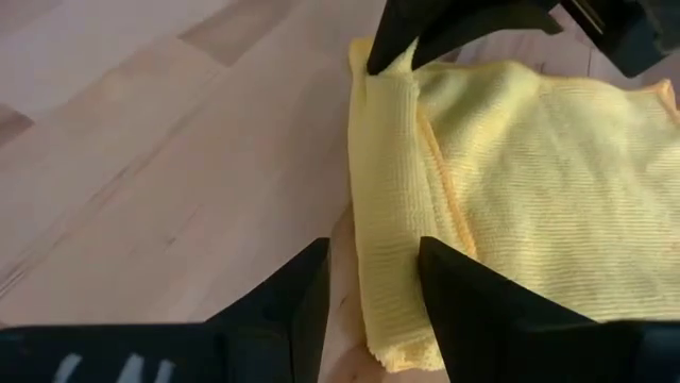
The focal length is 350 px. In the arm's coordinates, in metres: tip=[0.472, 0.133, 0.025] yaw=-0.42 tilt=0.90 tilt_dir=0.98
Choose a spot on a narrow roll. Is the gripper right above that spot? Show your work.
Narrow roll: pixel (385, 213)
Spot straight below the gripper: (367, 263)
Error right in the picture ≈ 0.007 m
Error up in the picture ≈ 0.019 m
Picture right, in the arm's axes = (cos(yaw), sin(yaw)) = (cos(-0.42), sin(-0.42)) = (0.913, -0.408)
Picture up, in the arm's axes = (-sin(yaw), cos(yaw)) = (0.408, 0.913)
Move = error right * picture right + error up * picture up = 0.007 * (0.913, -0.408) + 0.019 * (0.408, 0.913) = (0.014, 0.014) m
Target = tip + move = (0.472, 0.133) + (0.014, 0.014) = (0.486, 0.147) m
Distance to move = sqrt(0.014^2 + 0.014^2) = 0.01980 m
Lined up (within 0.02 m)? 0.01980 < 0.02, so yes
